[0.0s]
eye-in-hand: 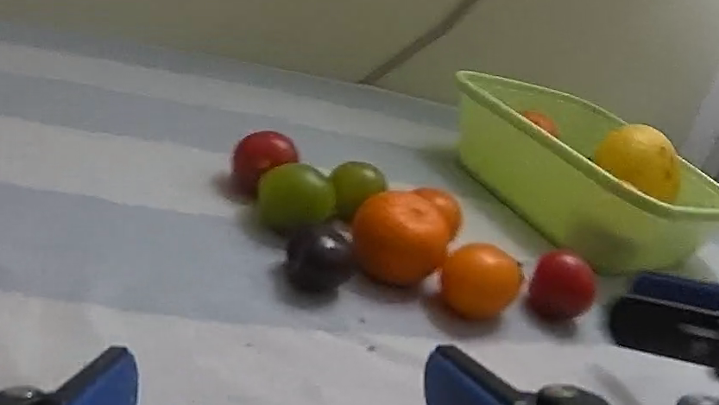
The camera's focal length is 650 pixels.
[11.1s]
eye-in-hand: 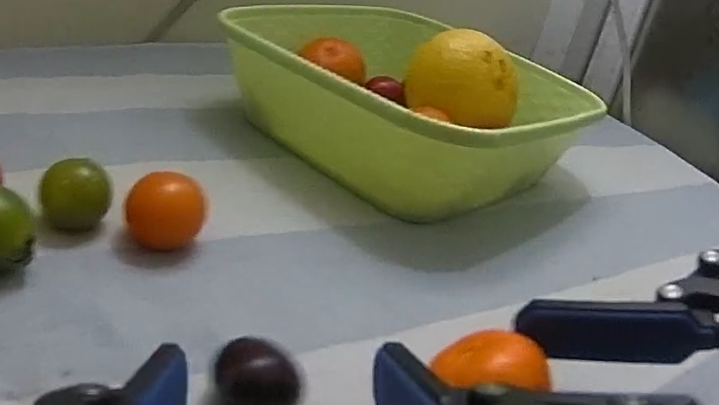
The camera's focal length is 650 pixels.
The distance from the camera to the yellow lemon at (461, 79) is 32.1 centimetres.
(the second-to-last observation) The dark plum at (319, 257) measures 2.6 centimetres across.
